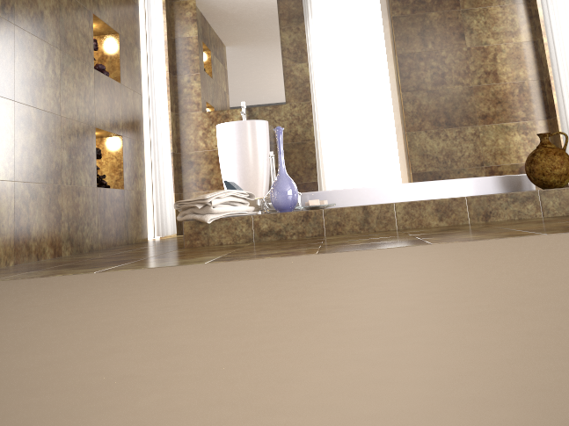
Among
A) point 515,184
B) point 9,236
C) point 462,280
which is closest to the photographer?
point 462,280

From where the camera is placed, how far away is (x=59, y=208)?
398 centimetres

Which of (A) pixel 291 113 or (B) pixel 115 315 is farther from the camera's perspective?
(A) pixel 291 113

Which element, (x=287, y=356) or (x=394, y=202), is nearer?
(x=287, y=356)

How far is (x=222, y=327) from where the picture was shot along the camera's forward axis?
1003mm

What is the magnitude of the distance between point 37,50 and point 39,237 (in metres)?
0.90

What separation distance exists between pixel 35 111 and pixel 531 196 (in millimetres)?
2378

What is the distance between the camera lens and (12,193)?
341 cm

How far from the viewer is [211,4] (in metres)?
6.93

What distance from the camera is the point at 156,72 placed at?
19.9ft

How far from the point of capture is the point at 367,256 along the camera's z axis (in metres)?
2.04

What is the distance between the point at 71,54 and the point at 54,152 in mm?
632

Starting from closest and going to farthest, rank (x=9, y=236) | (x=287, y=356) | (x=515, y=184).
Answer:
(x=287, y=356), (x=9, y=236), (x=515, y=184)

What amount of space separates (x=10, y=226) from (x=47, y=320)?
7.52ft

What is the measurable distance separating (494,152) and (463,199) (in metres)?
3.33

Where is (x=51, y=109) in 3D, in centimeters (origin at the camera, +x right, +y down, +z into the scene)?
(-119, -52, 388)

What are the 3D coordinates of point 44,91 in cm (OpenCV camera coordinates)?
(-120, -59, 378)

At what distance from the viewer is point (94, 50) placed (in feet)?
16.1

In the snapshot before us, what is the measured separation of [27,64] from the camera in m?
3.57

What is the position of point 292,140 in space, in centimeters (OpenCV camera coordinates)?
(7, -64, 689)

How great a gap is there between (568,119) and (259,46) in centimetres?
273

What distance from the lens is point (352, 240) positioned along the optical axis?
9.88ft

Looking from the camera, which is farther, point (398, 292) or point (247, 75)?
point (247, 75)
